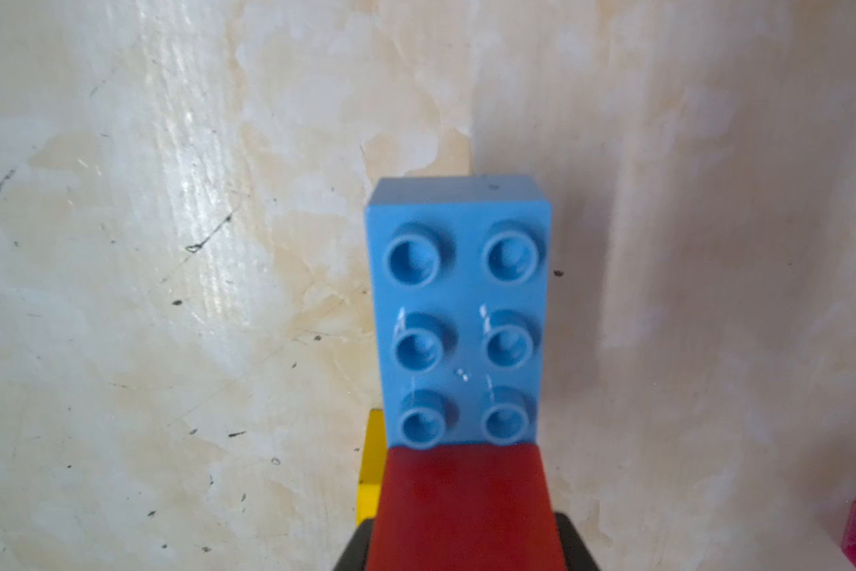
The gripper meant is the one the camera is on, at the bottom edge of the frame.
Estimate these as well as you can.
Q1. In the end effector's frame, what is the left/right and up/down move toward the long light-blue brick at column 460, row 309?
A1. Left: 0.2 cm / up: 4.8 cm.

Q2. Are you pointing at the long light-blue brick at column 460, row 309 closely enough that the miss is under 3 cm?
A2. No.

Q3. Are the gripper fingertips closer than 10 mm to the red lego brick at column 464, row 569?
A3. No.

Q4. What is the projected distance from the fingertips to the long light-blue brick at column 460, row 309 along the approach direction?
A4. About 0.8 cm.

